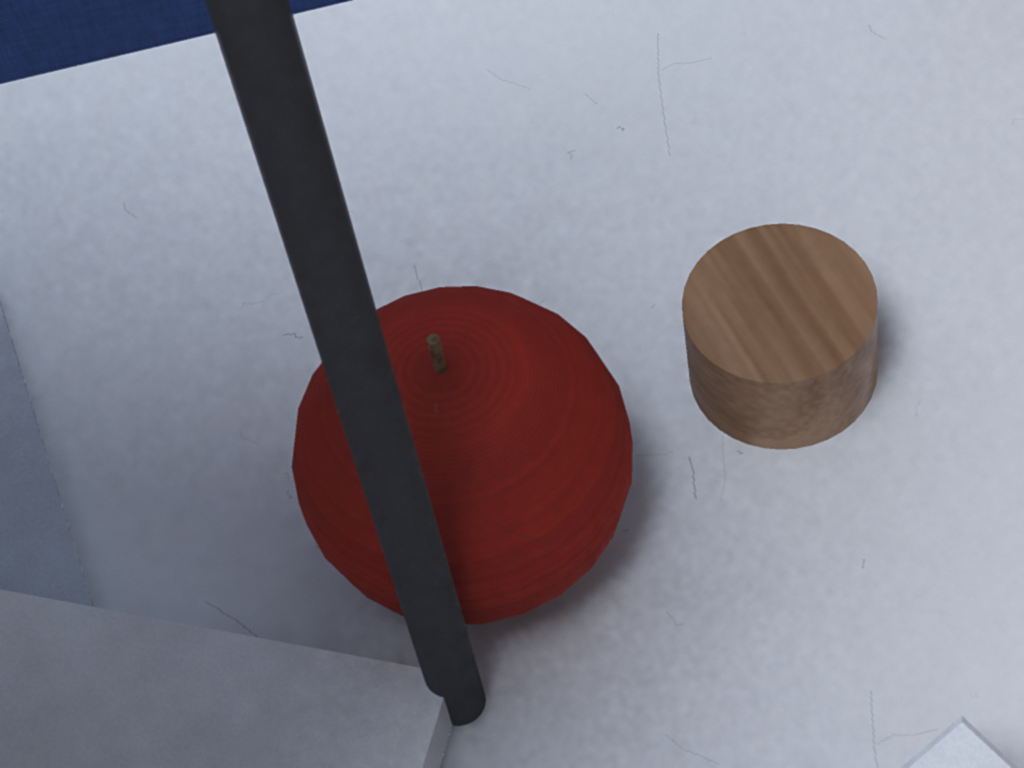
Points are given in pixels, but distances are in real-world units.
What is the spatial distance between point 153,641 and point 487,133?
156 millimetres

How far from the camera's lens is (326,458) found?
501 millimetres

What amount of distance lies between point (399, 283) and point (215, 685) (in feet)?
0.38

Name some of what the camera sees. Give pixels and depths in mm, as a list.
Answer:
- cylinder (781, 335): 537 mm

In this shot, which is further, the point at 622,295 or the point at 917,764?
the point at 622,295

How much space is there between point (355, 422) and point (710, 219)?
182 millimetres

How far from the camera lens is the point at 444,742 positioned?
519mm

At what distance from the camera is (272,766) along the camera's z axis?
20.02 inches

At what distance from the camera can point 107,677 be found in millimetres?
524

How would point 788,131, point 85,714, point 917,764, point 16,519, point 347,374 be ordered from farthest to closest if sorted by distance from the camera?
1. point 788,131
2. point 16,519
3. point 85,714
4. point 917,764
5. point 347,374

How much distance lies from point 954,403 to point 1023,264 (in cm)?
4.0

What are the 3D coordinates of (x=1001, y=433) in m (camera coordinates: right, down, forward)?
(0.105, 0.011, 0.548)

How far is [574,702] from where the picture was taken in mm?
525

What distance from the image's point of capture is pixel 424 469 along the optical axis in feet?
1.61

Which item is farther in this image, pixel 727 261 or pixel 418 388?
pixel 727 261

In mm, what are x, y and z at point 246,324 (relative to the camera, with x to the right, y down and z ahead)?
(-61, -14, 588)

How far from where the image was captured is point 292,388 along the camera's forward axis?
1.892ft

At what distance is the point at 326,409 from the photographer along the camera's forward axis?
0.50m
